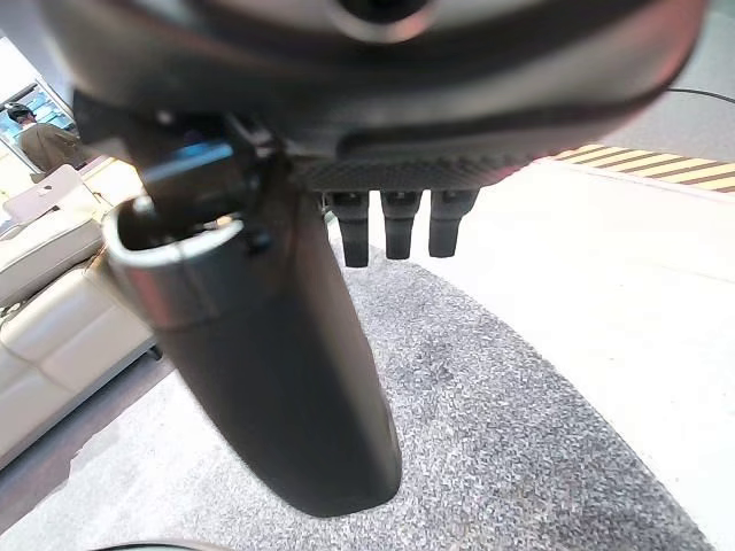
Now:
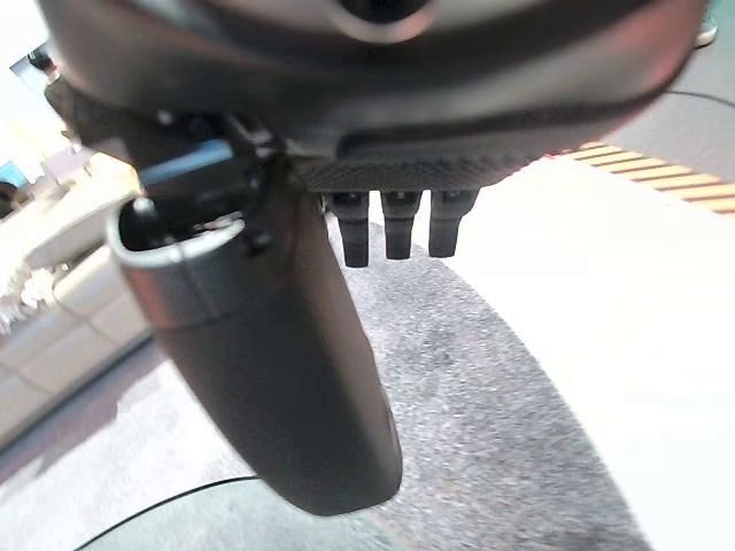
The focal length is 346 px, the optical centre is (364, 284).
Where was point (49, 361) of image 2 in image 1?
out of view
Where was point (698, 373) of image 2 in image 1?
out of view
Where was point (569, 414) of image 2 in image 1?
[603, 425]
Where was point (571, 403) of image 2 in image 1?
[601, 412]
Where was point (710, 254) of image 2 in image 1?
[726, 230]
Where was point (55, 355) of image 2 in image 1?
[1, 408]
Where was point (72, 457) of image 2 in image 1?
[17, 528]
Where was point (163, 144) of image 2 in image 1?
on the gripper
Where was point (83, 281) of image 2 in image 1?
[35, 320]
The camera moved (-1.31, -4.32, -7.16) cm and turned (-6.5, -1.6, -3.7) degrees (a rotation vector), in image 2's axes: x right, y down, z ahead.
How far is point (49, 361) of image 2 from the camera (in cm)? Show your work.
In image 1: out of view, so can't triangulate
Depth by eye ≈ 83.1 cm
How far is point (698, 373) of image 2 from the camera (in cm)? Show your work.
In image 1: out of view, so can't triangulate
Depth by eye ≈ 38.4 cm
